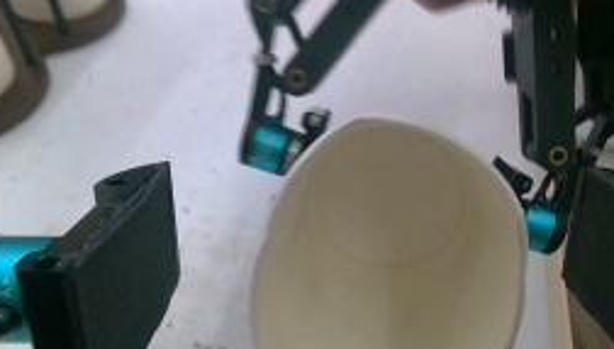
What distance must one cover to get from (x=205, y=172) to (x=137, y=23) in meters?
0.169

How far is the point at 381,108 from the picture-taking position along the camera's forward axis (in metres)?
0.359

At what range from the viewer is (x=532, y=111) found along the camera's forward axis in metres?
0.148

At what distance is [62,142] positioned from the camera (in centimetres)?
33.3

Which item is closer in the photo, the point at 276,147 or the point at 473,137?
the point at 276,147

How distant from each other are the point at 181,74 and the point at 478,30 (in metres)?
0.235

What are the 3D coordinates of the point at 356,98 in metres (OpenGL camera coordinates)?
(0.035, 0.052, -0.365)

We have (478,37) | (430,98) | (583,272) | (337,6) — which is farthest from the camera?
(478,37)

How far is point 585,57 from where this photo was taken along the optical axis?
0.148 m

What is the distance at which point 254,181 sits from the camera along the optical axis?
31.4cm

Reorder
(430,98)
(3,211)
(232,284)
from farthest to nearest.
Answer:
1. (430,98)
2. (3,211)
3. (232,284)

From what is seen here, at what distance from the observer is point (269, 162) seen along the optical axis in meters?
0.163

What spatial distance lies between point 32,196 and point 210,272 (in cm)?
11.7

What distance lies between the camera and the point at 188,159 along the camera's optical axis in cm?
32.5

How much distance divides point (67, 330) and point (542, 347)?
239 millimetres

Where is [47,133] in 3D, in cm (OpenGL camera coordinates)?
(-16.4, 2.6, -33.9)

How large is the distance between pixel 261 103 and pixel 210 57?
24.5 centimetres

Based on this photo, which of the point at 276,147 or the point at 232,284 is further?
the point at 232,284

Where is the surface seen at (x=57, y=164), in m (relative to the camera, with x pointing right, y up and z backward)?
(-0.149, 0.006, -0.321)

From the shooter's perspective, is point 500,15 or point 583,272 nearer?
point 583,272

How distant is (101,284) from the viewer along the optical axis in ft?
0.234

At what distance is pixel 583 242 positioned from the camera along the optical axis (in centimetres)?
9.9
